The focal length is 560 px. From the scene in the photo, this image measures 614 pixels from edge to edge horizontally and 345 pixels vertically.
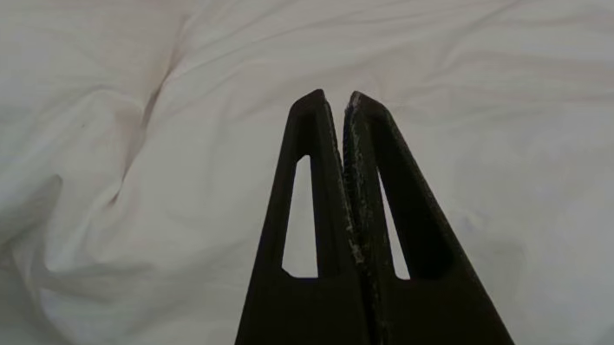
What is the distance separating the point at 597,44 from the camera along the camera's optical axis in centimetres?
45.6

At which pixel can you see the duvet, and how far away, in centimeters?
[525, 37], 46.8 centimeters

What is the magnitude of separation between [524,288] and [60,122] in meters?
0.306

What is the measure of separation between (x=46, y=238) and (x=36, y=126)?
0.072 m

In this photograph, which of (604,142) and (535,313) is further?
(604,142)

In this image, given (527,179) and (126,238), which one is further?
(527,179)

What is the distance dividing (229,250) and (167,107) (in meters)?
0.114

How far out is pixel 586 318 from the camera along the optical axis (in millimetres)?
339

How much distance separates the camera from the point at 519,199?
37.5 centimetres

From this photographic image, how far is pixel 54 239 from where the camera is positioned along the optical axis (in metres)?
0.354

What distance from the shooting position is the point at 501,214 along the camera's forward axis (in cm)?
37.4

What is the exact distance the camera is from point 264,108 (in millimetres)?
393

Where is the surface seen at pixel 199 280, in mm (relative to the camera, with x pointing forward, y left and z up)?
(351, 67, -66)

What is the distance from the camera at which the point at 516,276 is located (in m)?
0.354

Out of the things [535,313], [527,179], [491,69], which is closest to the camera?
[535,313]

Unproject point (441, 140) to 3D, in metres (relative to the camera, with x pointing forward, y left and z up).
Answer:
(0.397, -0.095, 0.023)

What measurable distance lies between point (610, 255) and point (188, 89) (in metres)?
0.303

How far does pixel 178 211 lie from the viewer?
348 millimetres
